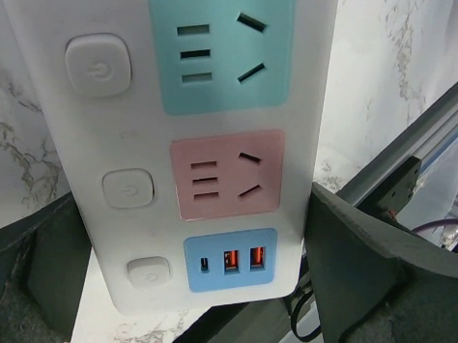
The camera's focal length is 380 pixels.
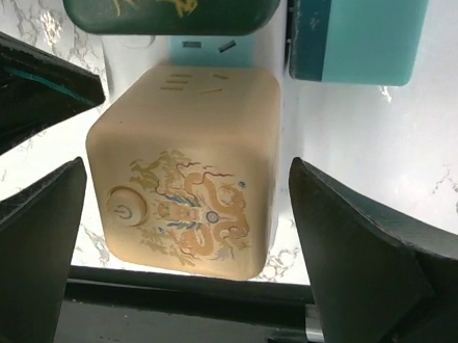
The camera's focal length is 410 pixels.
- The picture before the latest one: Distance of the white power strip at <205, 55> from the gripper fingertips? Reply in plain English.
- Roughly 67 mm.
